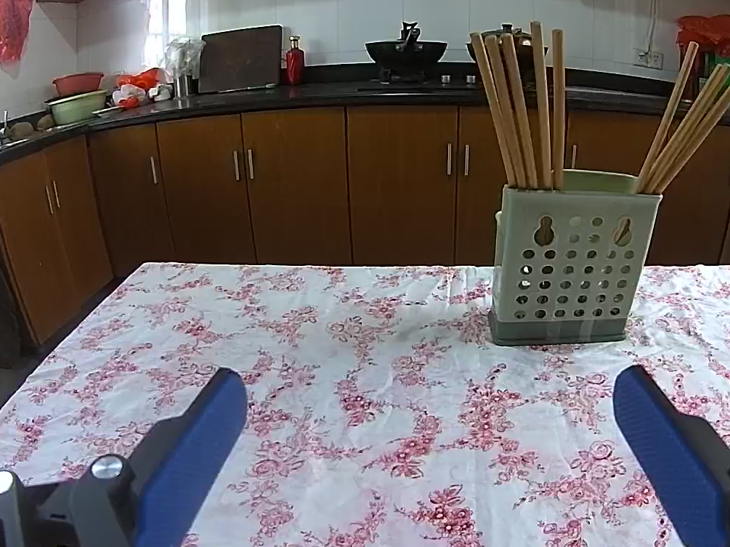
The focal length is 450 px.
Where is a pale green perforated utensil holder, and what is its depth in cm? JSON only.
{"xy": [573, 249], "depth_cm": 33.8}
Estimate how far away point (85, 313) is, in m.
1.39
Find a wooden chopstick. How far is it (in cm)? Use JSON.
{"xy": [489, 78], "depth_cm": 25.5}
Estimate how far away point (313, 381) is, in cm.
32.5
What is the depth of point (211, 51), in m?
1.72
